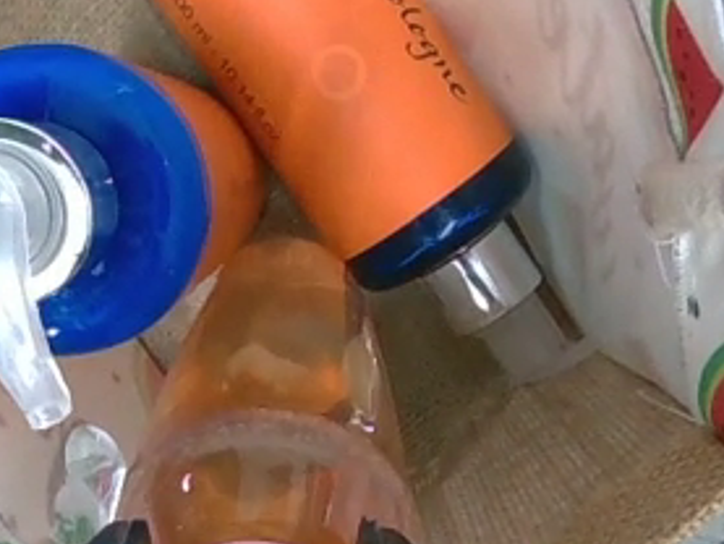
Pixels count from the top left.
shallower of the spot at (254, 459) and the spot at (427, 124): spot at (254, 459)
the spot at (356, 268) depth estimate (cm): 27.2
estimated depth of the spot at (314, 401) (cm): 17.8
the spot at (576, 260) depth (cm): 26.3
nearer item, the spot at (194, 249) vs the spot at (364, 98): spot at (194, 249)
